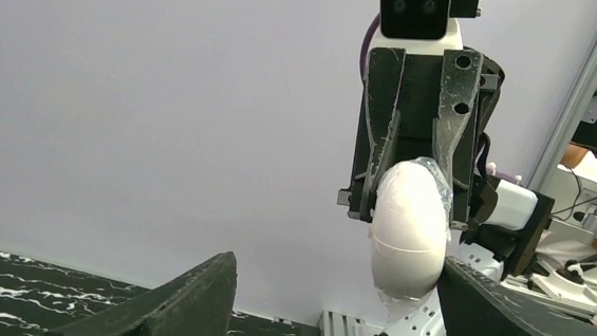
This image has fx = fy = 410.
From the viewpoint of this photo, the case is 12.5 centimeters away.
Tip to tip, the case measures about 5.4 centimeters.
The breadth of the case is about 2.5 centimeters.
